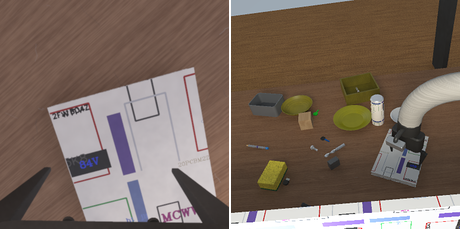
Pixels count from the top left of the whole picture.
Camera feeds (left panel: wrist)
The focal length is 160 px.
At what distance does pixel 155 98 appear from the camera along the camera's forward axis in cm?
17.1

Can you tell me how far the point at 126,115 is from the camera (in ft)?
0.57

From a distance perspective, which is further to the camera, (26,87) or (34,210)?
(34,210)

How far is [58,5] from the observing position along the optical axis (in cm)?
16.5

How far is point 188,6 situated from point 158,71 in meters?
0.07

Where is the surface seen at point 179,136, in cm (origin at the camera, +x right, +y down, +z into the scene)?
(7.0, 2.4, 18.0)

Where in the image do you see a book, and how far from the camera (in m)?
(136, 149), 0.180 m

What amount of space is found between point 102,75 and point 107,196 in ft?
0.46

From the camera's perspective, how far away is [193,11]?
0.17 m

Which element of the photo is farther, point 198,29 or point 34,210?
point 34,210

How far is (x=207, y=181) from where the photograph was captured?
0.629 ft

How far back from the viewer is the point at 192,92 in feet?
0.56

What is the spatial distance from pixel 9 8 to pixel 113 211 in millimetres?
250

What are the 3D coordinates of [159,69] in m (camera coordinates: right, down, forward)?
(0.049, -0.049, 0.182)

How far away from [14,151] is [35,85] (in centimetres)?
8.4

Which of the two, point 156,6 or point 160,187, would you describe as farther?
point 160,187

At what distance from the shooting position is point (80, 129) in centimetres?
17.3

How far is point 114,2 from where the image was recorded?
0.17 m
